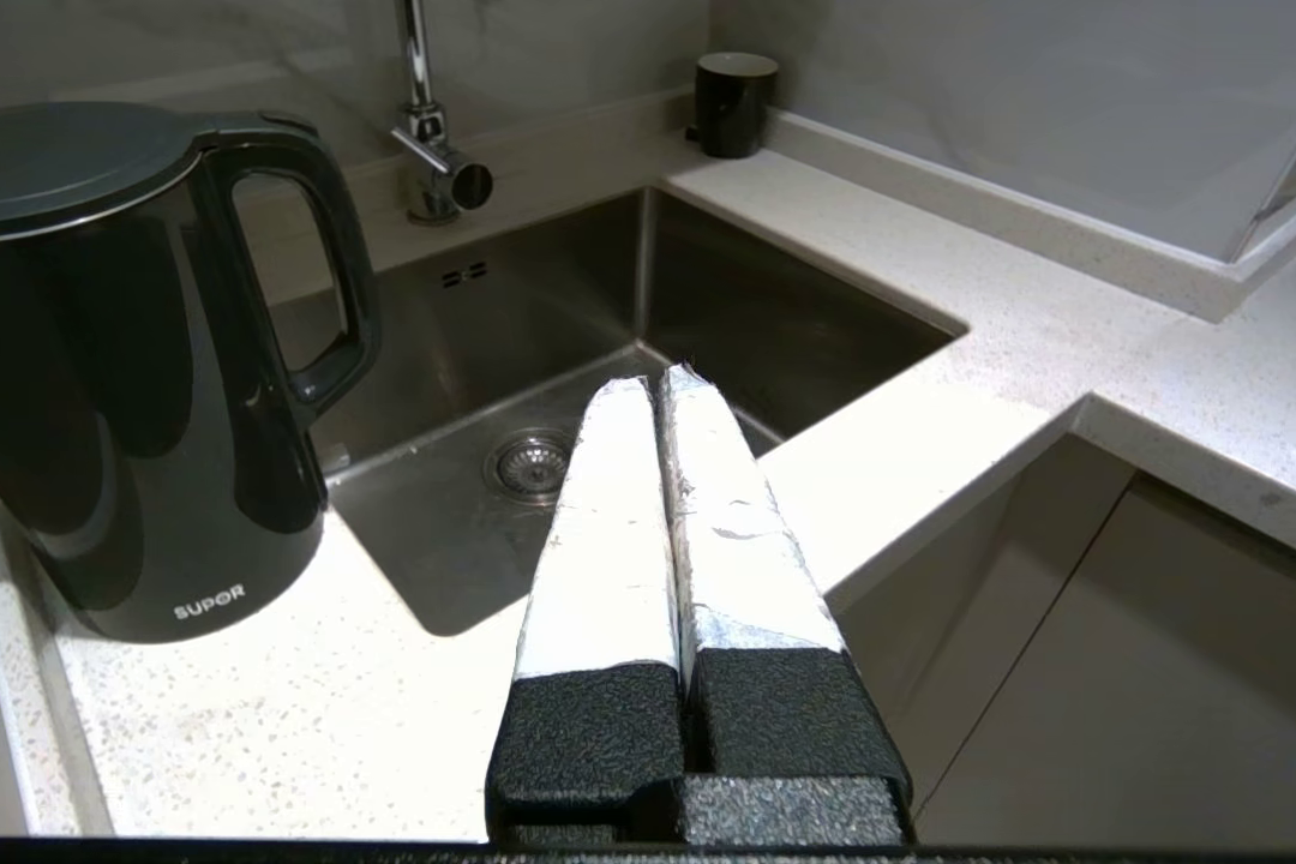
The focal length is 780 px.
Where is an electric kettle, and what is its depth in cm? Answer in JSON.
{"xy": [90, 360], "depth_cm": 29.7}
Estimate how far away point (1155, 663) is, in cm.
62.1
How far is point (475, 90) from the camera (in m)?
0.722
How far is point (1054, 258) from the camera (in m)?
0.695
